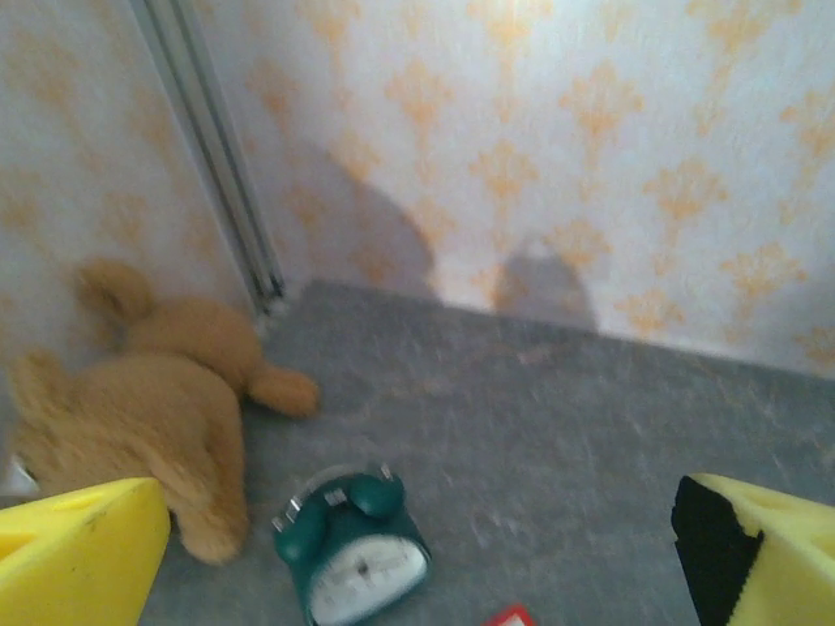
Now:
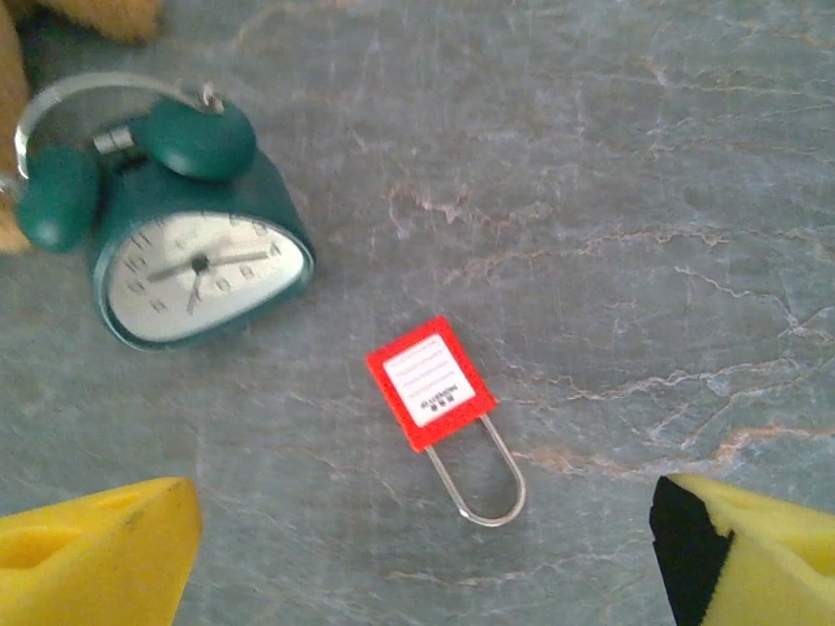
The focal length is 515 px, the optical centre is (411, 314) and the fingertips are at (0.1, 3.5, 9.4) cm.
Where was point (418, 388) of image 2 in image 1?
out of view
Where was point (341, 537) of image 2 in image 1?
out of view
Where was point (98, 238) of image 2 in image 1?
[318, 555]
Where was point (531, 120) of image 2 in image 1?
[558, 459]
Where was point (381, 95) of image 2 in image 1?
[458, 446]
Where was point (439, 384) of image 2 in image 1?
out of view
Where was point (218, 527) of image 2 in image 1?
out of view
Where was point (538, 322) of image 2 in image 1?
[587, 608]
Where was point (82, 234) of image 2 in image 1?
[311, 553]
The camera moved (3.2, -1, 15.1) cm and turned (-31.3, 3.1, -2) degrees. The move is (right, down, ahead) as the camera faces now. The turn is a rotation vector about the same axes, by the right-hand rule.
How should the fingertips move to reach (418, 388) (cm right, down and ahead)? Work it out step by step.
Same point in image 1: out of view, so can't triangulate
Depth by eye ~ 21.0 cm
Right of the camera = (x - centre x) * depth / focal length = (418 - 411) * 21.0 / 515 = 0.3 cm
Down from the camera = (y - centre y) * depth / focal length = (388 - 314) * 21.0 / 515 = 3.0 cm
Offset = (right, down, depth) - fingertips = (0.3, 3.0, 21.0) - (0.1, 3.5, 9.4) = (0.2, -0.5, 11.6) cm
Is that point where the fingertips would close? no
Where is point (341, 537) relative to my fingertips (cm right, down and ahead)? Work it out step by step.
Same point in image 1: out of view, so can't triangulate
Depth by eye ~ 21.5 cm
Right of the camera = (x - centre x) * depth / focal length = (341 - 411) * 21.5 / 515 = -2.9 cm
Down from the camera = (y - centre y) * depth / focal length = (537 - 314) * 21.5 / 515 = 9.3 cm
Offset = (right, down, depth) - fingertips = (-2.9, 9.3, 21.5) - (0.1, 3.5, 9.4) = (-3.0, 5.8, 12.1) cm
Is that point where the fingertips would close? no
